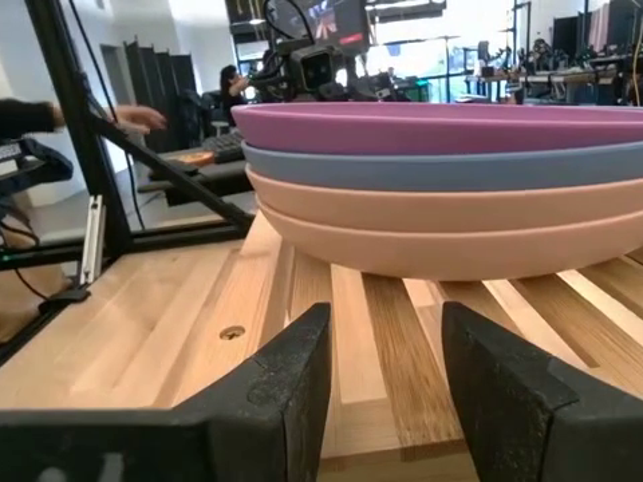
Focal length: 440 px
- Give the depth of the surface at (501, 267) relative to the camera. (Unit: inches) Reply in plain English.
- The z-distance from the camera to the surface at (501, 267) is 5.1 inches.
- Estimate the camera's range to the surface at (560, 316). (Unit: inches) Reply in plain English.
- The camera is separated from the surface at (560, 316) by 5.2 inches.
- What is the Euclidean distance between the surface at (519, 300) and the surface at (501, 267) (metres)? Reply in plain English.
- Measured point to point, the surface at (519, 300) and the surface at (501, 267) are 0.023 metres apart.
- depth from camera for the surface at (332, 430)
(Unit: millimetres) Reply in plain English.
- The estimated depth of the surface at (332, 430) from the camera is 103 millimetres.
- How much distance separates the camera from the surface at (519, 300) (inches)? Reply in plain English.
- The depth of the surface at (519, 300) is 5.7 inches.
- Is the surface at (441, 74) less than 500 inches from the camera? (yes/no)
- yes
